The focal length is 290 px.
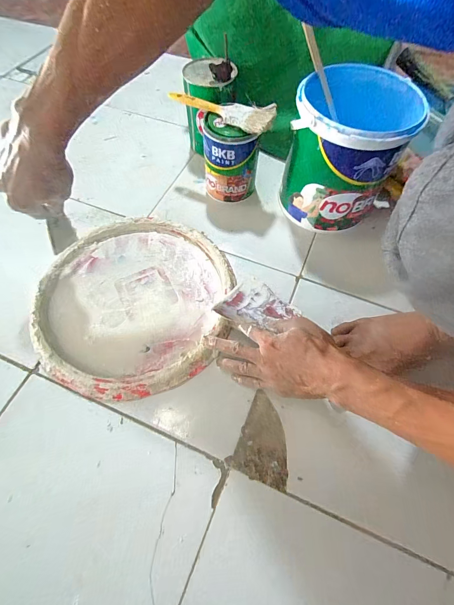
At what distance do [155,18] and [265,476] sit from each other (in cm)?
47.7

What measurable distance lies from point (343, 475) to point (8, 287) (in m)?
0.697

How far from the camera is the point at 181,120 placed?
2.279ft

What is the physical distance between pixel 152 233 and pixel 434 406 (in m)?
0.465

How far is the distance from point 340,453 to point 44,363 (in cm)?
41.0

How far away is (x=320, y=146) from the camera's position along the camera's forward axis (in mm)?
416

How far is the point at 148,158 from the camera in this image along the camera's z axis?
62.9 centimetres

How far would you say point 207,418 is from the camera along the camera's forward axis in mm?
435

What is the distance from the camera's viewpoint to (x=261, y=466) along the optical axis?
362mm

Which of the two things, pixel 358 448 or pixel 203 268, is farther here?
pixel 203 268

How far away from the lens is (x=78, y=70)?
0.266 m

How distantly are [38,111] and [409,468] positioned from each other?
55.5cm

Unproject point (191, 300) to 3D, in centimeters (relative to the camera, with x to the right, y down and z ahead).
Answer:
(-5.7, -0.3, 46.7)

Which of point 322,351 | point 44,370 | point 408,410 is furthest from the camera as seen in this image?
point 44,370

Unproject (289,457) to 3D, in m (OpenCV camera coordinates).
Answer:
(0.078, 0.195, 0.369)

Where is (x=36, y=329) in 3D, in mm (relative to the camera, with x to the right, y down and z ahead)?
(-271, 38, 419)

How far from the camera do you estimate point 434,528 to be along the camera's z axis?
33.1cm

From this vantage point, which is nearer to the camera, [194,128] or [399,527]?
[399,527]

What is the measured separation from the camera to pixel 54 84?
26.9 centimetres

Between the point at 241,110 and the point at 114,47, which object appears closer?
the point at 114,47

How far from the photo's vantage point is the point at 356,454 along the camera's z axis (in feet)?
1.200

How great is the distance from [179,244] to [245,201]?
0.551ft

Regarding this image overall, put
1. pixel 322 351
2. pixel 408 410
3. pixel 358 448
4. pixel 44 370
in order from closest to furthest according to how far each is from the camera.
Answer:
1. pixel 408 410
2. pixel 322 351
3. pixel 358 448
4. pixel 44 370
